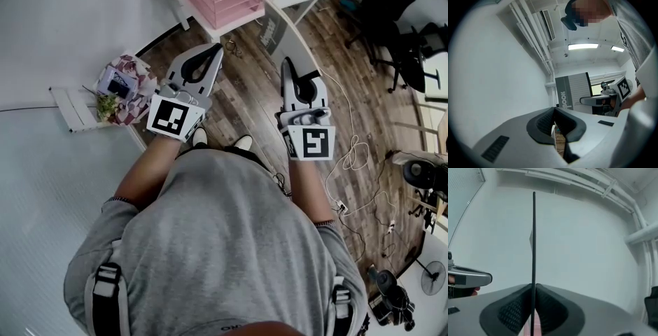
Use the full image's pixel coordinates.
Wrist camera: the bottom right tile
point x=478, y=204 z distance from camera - 73cm
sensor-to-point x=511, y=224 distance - 90cm
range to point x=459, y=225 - 53cm
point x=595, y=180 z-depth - 111cm
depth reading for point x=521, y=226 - 94cm
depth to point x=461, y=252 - 60cm
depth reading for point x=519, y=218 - 95cm
